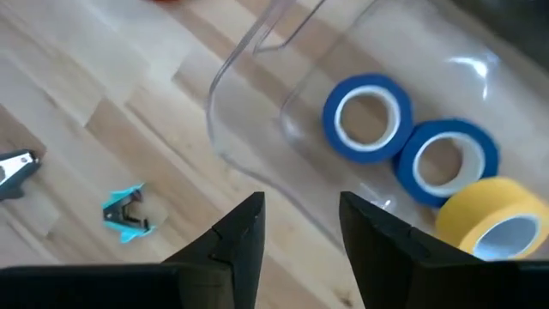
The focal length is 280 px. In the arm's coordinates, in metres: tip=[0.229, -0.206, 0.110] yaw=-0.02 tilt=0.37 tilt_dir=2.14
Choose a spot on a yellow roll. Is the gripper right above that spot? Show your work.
Yellow roll: at (496, 221)
Going straight down, the gripper lands at: (323, 169)
Error right in the image ≈ 0.103 m
Error up in the image ≈ -0.022 m
Image right, in the arm's axes = (cos(yaw), sin(yaw)) = (cos(-0.02), sin(-0.02)) = (1.000, -0.020)
Image up, in the arm's axes = (-sin(yaw), cos(yaw)) = (0.020, 1.000)
Move = error right × image right + error up × image up = 0.103 × (1.000, -0.020) + (-0.022) × (0.020, 1.000) = (0.103, -0.024) m
New position = tip + move = (0.229, -0.206) + (0.103, -0.024) = (0.332, -0.230) m
Distance to move = √(0.103² + (-0.024)²) = 0.106 m
Lined up (within 0.02 m)? 0.106 ≥ 0.02, so no
